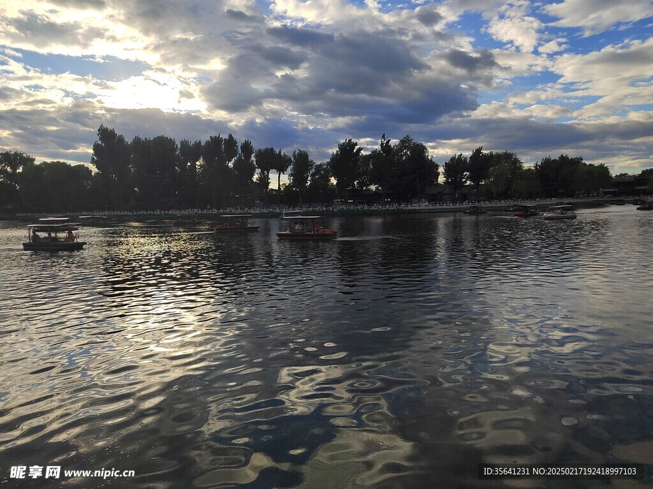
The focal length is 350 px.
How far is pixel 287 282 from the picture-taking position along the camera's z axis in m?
19.8

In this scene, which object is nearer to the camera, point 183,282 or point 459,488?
point 459,488

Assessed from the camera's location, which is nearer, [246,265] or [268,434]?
[268,434]

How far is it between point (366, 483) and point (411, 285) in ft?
44.3

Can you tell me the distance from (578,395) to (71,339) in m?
14.2

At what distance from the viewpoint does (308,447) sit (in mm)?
5863

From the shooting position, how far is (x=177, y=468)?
216 inches

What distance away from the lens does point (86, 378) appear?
8.70 meters

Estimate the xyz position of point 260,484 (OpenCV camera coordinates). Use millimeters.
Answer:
(-959, 3499, 5074)

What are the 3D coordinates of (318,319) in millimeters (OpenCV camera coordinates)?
(-293, 2755, 12836)

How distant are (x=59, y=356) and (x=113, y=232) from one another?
209 ft

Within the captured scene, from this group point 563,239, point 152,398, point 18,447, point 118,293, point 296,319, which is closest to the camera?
point 18,447

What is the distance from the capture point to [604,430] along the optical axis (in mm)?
6082

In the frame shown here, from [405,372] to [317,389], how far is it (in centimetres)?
217

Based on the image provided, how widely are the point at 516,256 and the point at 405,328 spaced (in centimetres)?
1851

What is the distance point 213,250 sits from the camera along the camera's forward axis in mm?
36344

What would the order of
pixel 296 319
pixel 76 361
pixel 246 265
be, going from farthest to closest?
pixel 246 265 > pixel 296 319 > pixel 76 361

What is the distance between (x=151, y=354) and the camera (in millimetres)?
10047

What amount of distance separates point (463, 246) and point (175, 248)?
30585 millimetres

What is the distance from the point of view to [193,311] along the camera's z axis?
568 inches

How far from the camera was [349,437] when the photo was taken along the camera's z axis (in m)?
6.09

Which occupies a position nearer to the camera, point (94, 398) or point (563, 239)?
point (94, 398)

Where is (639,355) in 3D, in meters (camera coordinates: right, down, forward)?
(8.01, 2.85, 8.94)
